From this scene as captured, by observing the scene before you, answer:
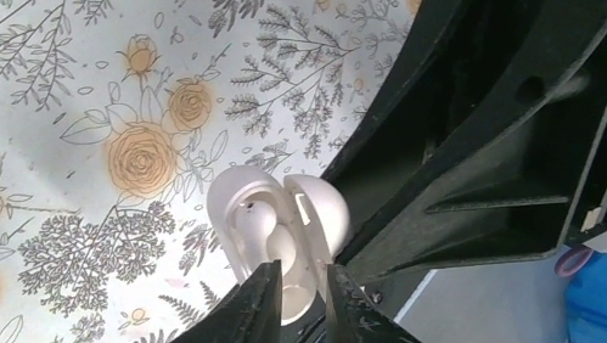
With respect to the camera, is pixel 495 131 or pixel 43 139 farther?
pixel 43 139

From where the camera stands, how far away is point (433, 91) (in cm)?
18.5

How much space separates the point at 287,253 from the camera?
0.543ft

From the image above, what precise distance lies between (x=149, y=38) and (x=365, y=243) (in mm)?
183

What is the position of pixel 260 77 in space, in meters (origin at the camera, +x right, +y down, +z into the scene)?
(-0.027, -0.059, 0.333)

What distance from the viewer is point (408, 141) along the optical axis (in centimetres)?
19.0

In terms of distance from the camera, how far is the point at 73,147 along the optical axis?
0.27m

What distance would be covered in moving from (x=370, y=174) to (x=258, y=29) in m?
0.17

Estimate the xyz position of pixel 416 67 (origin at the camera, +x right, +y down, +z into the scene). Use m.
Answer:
(0.038, -0.035, 0.180)

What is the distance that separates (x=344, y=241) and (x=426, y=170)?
0.03m

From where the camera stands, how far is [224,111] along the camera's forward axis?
31.9 centimetres

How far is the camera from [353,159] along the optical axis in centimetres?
18.1

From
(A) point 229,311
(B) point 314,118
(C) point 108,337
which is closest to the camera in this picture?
(A) point 229,311

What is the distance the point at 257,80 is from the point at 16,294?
0.592 feet

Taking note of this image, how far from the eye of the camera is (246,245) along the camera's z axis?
16.0cm

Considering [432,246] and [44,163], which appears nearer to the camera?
[432,246]

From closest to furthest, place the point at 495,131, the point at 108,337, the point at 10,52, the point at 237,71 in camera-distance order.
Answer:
1. the point at 495,131
2. the point at 10,52
3. the point at 108,337
4. the point at 237,71

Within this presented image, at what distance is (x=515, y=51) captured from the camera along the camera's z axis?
0.18 m

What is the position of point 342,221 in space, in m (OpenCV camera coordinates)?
(0.012, 0.016, 0.161)

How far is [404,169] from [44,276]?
0.628 feet

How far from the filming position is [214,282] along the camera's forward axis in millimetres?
334

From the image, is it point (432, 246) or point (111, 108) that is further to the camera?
point (111, 108)

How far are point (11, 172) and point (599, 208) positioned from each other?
250 mm
